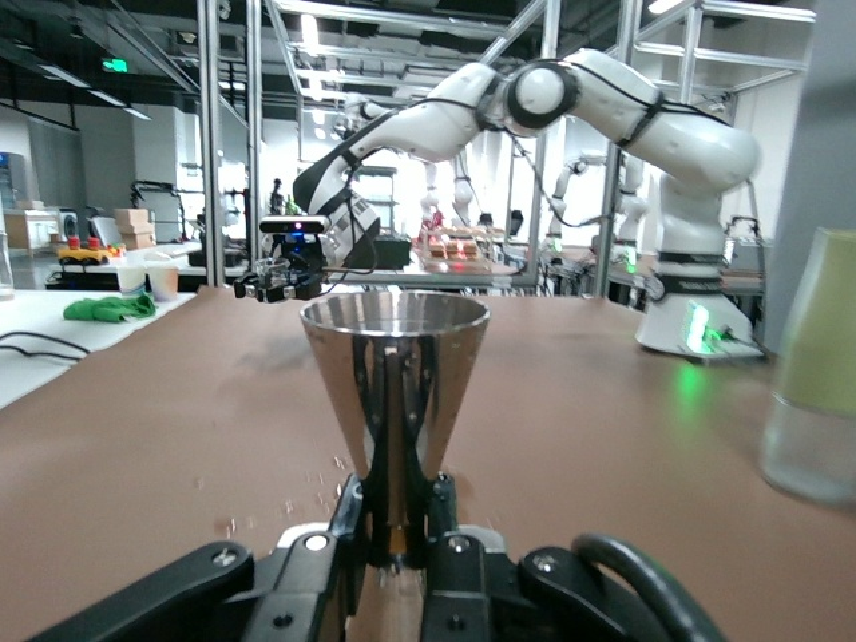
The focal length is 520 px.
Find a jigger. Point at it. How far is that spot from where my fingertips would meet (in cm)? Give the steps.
Where the fingertips would meet: pixel (399, 522), depth ≈ 16.4 cm
Jigger: pixel (396, 353), depth ≈ 11.5 cm
Forward = object depth - fingertip depth = 11.5 - 16.4 = -4.9 cm
Right of the fingertips ≈ 0.3 cm
Down from the fingertips ≈ -5.6 cm
Distance = √(forward² + right² + down²) = √((-4.9)² + 0.3² + (-5.6)²) = 7.4 cm
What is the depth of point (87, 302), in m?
1.08
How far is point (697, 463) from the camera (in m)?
0.52
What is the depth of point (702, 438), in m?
0.58
